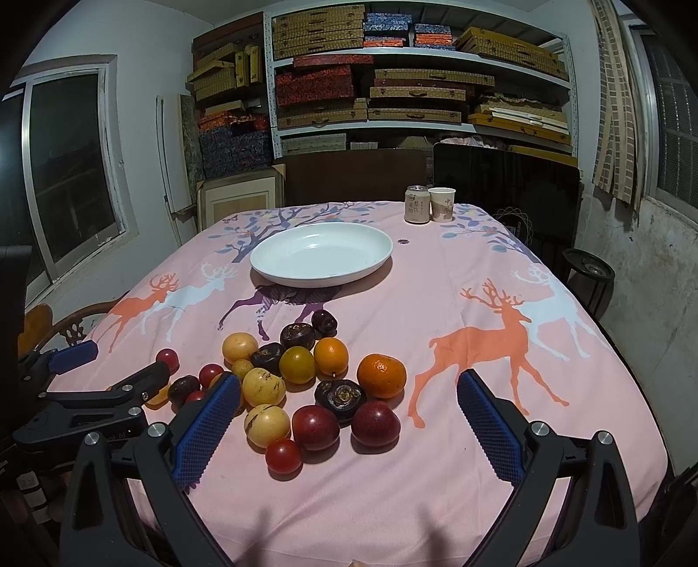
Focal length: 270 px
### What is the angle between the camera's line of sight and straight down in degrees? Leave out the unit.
60

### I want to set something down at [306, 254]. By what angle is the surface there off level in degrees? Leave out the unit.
3

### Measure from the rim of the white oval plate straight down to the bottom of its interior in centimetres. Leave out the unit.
3.1

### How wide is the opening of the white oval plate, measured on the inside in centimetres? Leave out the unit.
24.5

